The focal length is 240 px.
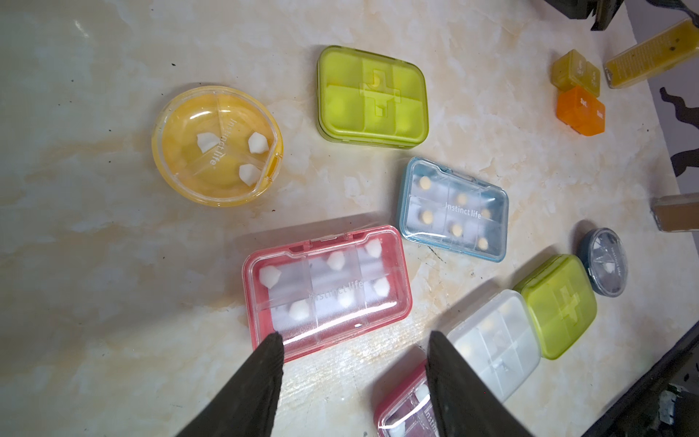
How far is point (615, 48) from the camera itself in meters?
0.40

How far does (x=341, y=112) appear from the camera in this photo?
0.19 m

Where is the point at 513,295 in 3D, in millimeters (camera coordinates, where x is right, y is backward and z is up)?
(152, -226, -72)

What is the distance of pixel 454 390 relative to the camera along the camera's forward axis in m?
0.07

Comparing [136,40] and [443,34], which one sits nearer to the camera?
[136,40]

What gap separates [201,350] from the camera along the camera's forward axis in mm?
153

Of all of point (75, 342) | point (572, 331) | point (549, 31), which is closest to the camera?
point (75, 342)

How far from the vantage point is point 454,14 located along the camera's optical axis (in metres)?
0.27

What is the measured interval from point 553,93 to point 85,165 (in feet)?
1.56

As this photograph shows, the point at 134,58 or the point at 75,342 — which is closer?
the point at 75,342

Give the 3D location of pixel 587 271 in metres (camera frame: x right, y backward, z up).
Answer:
(0.273, -0.280, -0.063)

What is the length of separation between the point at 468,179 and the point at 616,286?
0.24 meters

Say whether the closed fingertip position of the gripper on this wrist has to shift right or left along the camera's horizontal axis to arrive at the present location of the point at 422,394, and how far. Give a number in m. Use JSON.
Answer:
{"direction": "right", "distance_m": 0.055}

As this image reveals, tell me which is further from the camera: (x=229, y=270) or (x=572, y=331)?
(x=572, y=331)

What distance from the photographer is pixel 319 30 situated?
212 mm

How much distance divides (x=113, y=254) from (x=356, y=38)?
240 mm

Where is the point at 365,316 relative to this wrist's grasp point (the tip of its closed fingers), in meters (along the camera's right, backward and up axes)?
(0.011, -0.079, -0.018)

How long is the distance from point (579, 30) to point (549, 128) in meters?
0.19

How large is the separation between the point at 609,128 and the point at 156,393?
58.8 centimetres

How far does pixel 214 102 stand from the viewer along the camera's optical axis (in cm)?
16.1

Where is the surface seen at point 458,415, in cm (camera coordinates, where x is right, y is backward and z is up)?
(3.1, -7.1, -5.5)

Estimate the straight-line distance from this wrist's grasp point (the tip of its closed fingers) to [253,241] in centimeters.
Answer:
10.8

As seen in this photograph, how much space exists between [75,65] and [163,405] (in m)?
0.20

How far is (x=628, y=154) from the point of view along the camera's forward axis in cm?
37.2

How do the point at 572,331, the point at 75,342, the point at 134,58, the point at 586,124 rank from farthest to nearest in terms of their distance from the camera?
the point at 586,124 > the point at 572,331 > the point at 134,58 > the point at 75,342

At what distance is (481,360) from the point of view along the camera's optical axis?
202 mm

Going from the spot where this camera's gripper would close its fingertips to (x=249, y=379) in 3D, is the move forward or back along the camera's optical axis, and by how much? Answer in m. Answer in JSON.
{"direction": "back", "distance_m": 0.024}
